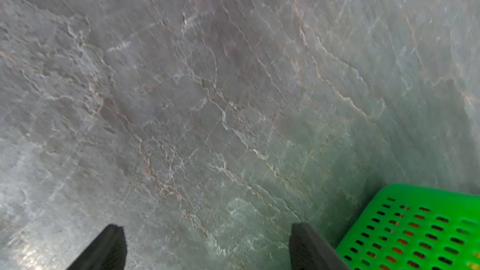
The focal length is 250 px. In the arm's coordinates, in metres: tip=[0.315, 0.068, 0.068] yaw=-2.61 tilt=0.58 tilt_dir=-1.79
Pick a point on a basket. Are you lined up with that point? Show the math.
Basket: pixel (445, 253)
Spot straight below the gripper: (164, 186)
Offset right in the picture ≈ 0.153 m
Offset up in the picture ≈ -0.039 m
Picture right, in the arm's axes = (cos(yaw), sin(yaw)) = (cos(-2.61), sin(-2.61)) = (-0.862, -0.507)
Picture up, in the arm's axes = (-sin(yaw), cos(yaw)) = (0.507, -0.862)
Move = offset right × picture right + offset up × picture up = 0.153 × (-0.862, -0.507) + (-0.039) × (0.507, -0.862) = (-0.152, -0.044) m
New position = tip + move = (0.315, 0.068) + (-0.152, -0.044) = (0.163, 0.024) m
Length of the move = √((-0.152)² + (-0.044)²) = 0.158 m
Lined up (within 0.02 m)? 0.158 ≥ 0.02, so no
